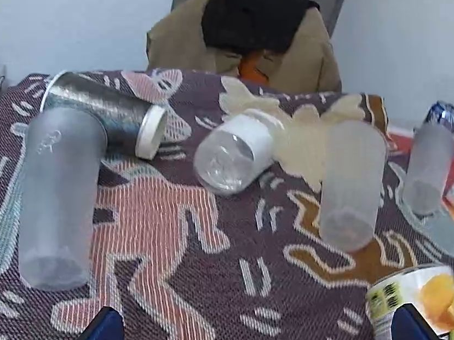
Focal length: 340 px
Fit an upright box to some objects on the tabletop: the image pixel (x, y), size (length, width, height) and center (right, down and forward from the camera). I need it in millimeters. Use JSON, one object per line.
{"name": "frosted plastic cup", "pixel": [65, 147], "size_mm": [146, 72, 76], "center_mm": [-140, 19, 258]}

